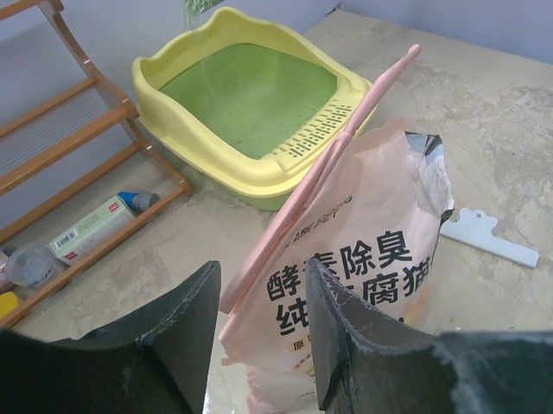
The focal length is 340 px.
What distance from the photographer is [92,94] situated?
0.521m

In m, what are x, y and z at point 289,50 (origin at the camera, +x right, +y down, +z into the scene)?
(0.014, -0.273, 0.572)

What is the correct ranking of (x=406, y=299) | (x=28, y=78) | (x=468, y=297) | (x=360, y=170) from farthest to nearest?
(x=28, y=78) > (x=468, y=297) > (x=406, y=299) > (x=360, y=170)

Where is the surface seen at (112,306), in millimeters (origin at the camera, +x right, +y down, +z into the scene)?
(-231, 133, 458)

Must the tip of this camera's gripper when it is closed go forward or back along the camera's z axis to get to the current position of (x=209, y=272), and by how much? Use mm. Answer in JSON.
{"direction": "back", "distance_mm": 25}

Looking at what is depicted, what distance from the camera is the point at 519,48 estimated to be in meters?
0.638

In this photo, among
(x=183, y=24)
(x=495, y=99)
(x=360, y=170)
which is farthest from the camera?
(x=183, y=24)

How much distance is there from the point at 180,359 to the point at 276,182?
0.348 metres

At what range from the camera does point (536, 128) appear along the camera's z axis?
518 mm

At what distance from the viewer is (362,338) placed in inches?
2.65

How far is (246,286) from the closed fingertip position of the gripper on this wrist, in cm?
2.4

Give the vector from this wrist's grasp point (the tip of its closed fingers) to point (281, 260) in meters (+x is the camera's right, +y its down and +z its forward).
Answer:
(0.008, 0.007, 0.063)

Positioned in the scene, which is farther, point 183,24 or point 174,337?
point 183,24

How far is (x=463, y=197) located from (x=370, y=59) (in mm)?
379

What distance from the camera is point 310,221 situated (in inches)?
7.71

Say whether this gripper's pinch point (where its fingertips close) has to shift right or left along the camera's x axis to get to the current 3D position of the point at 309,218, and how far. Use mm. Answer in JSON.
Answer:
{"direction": "right", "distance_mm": 25}

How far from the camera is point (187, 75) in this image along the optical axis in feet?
2.055

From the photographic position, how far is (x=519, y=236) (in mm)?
422

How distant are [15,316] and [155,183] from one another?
10.71 inches

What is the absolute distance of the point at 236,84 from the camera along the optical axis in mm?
689

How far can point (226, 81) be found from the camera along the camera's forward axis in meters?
0.682

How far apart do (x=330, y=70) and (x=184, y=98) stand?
28.9 cm

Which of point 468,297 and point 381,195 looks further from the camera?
point 468,297

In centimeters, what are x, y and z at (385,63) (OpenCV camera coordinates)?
(21.3, -29.8, 67.8)

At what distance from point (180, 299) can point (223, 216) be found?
0.424 metres

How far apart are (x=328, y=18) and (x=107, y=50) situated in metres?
0.528

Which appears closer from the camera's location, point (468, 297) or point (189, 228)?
point (468, 297)
